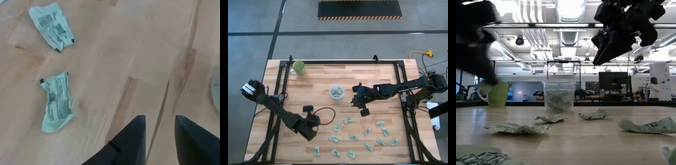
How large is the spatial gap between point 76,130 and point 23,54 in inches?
3.76

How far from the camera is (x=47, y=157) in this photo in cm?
20.4

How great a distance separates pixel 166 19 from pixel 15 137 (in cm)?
20.8

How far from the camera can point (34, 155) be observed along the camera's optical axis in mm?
204

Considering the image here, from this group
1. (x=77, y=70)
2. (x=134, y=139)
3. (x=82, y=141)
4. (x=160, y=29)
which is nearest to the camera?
(x=134, y=139)

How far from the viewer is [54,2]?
26.3 cm

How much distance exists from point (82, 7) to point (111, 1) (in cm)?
3.5

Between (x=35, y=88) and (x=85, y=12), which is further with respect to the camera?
(x=85, y=12)

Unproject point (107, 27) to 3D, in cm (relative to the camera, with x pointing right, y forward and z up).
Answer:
(-0.2, 25.6, 6.3)

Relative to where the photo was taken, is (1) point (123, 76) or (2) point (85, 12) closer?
(1) point (123, 76)

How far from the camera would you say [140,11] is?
26.8 centimetres

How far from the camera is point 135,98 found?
0.227 m

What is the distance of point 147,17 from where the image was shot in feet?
0.870

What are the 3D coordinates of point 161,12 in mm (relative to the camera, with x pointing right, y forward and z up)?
(65, 269, 87)

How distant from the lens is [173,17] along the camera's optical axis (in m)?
0.267

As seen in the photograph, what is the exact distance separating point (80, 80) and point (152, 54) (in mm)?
85

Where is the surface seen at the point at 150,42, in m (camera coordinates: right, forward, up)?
(0.048, 0.253, 0.047)

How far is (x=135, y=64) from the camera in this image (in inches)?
9.50

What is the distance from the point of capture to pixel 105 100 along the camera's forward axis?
0.225m

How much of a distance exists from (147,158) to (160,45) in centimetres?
12.6

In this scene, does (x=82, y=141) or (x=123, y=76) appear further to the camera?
(x=123, y=76)

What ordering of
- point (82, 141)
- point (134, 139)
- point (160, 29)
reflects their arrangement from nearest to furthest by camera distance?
1. point (134, 139)
2. point (82, 141)
3. point (160, 29)

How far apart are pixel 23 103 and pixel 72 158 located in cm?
7.0
